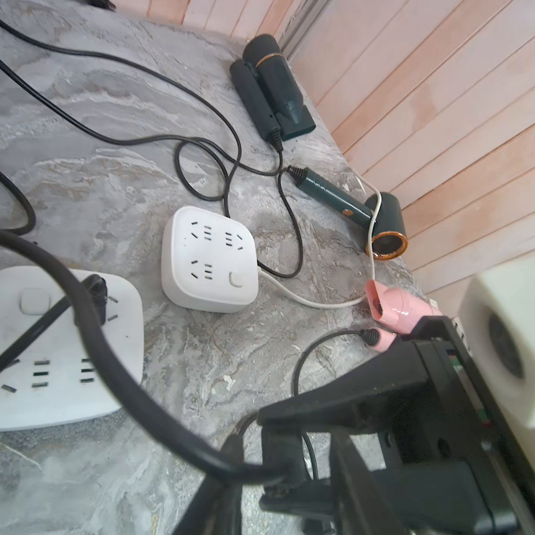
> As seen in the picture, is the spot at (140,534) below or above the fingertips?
below
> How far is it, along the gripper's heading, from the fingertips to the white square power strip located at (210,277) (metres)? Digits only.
0.194
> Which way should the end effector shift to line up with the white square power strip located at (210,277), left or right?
left
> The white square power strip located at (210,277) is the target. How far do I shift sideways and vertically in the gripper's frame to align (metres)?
0.074 left, then 0.046 down
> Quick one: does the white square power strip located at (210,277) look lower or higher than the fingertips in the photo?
higher
